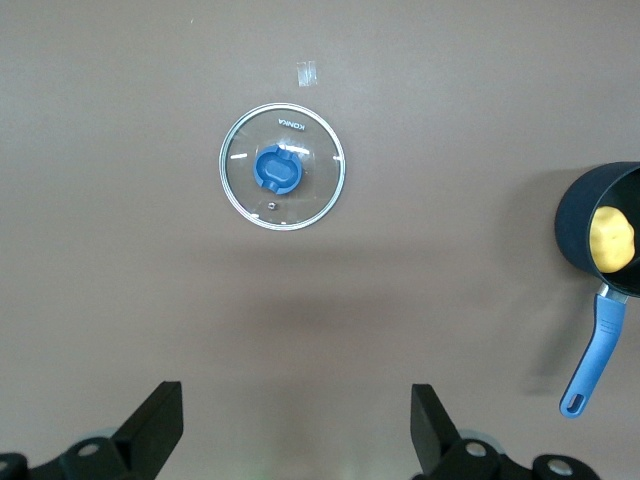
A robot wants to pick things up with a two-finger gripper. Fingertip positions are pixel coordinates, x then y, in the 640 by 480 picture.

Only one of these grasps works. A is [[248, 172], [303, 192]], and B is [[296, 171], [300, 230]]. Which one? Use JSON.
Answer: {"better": "A", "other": "finger_hits_object"}

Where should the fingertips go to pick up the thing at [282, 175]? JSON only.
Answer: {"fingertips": [[275, 138], [285, 199]]}

